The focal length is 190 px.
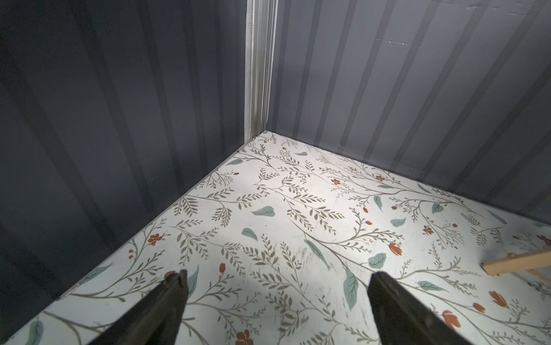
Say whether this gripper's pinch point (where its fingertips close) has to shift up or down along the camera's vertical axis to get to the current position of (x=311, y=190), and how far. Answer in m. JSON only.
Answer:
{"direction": "up", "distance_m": 0.023}

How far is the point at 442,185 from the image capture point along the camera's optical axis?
0.390 m

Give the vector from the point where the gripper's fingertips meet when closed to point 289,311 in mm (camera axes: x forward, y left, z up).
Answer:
(85, -14, -71)

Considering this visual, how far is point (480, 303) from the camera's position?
0.207 meters

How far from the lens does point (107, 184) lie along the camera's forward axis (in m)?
0.220

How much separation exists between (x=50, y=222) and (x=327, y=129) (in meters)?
0.437

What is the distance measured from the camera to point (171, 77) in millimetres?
252

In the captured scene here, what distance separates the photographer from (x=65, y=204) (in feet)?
0.623

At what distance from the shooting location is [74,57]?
0.540 feet

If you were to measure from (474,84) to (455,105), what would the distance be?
0.034m

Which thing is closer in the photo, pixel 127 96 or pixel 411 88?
pixel 127 96

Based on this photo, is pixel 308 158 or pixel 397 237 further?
pixel 308 158

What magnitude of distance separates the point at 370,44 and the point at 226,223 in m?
0.359

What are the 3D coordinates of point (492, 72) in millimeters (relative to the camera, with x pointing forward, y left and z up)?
(287, -324, 140)

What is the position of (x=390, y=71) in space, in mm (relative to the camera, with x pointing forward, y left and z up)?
(338, -202, 165)

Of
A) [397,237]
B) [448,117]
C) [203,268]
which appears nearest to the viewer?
[203,268]

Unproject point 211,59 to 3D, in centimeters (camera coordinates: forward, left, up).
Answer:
(30.5, 10.0, 16.7)

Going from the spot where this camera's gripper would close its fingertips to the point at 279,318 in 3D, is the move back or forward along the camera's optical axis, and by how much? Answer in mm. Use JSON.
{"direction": "forward", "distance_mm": 80}

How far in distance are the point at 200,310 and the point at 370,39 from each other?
42.8cm

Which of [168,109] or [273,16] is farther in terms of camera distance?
[273,16]

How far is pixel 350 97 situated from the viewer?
384 millimetres

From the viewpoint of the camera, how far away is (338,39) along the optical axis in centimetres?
34.7

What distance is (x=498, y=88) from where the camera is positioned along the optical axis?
292mm

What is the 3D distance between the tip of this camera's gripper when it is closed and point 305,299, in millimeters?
119

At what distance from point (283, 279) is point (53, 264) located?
234 millimetres

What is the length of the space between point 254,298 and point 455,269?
9.59 inches

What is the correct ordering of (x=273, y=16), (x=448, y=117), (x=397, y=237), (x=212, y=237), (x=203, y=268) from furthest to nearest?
(x=273, y=16)
(x=448, y=117)
(x=397, y=237)
(x=212, y=237)
(x=203, y=268)
